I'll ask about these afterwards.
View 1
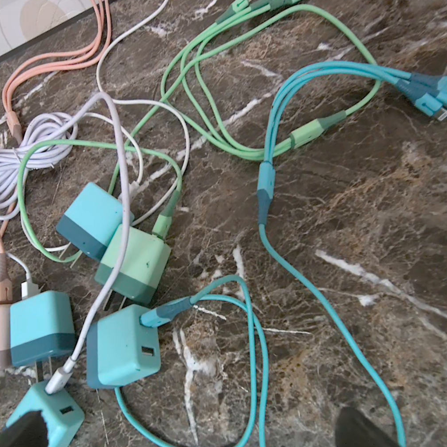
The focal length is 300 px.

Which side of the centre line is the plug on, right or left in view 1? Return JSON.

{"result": "left"}

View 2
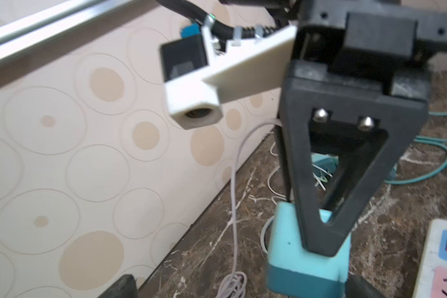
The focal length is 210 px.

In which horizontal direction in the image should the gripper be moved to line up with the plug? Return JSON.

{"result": "right"}

